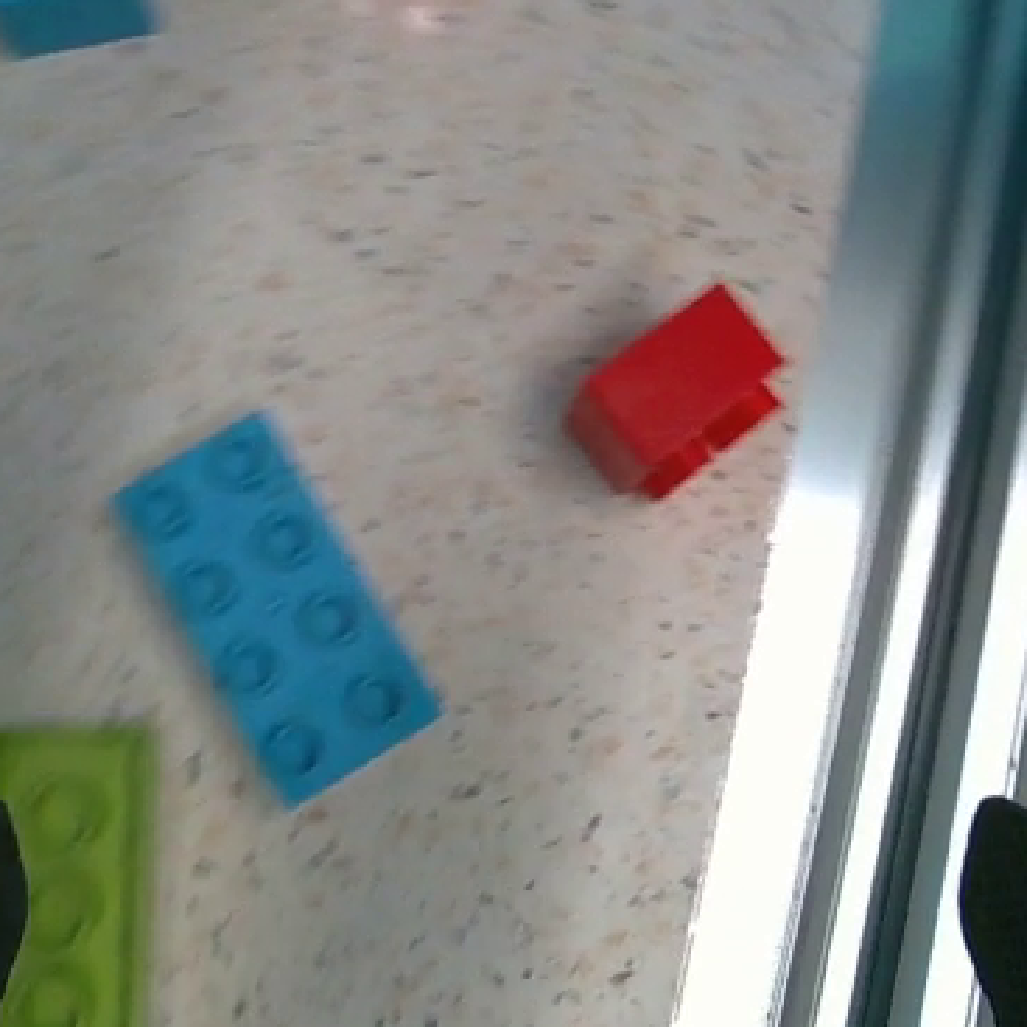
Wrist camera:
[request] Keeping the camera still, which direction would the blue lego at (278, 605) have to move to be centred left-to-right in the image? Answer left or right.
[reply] right
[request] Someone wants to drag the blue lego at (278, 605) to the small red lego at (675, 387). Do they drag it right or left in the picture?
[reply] right
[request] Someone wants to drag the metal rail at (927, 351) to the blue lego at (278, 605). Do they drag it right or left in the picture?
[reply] left
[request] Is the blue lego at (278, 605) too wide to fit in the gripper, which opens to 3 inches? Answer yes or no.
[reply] No.
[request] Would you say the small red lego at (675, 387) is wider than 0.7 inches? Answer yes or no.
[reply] Yes.
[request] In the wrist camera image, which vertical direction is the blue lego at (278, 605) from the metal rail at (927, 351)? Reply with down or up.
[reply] down
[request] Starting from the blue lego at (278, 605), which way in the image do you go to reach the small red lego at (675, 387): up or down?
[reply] up
